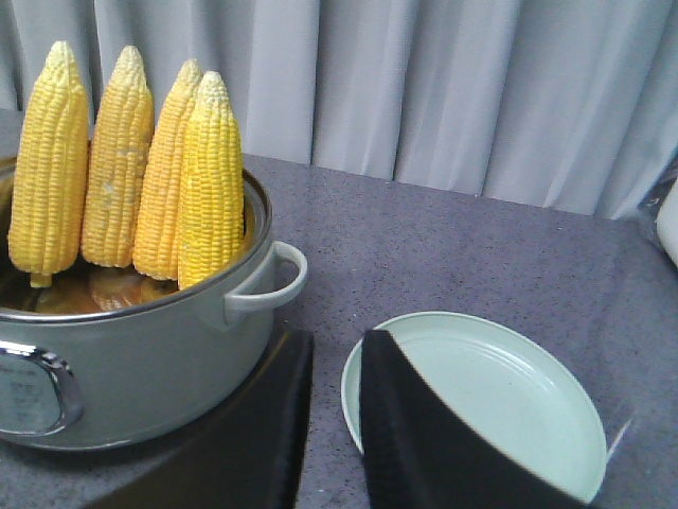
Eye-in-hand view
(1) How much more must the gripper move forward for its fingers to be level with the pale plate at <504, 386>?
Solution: 26.8 centimetres
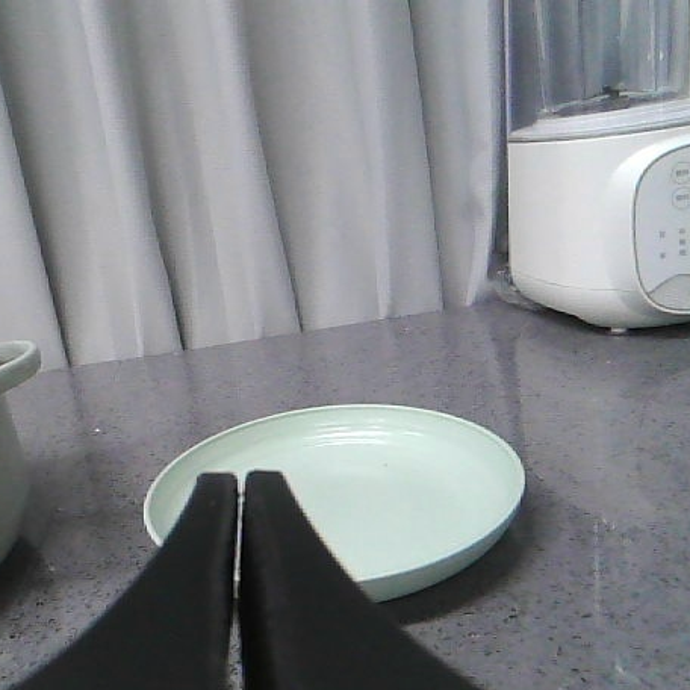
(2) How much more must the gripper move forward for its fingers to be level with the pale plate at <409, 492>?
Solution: 25.5 centimetres
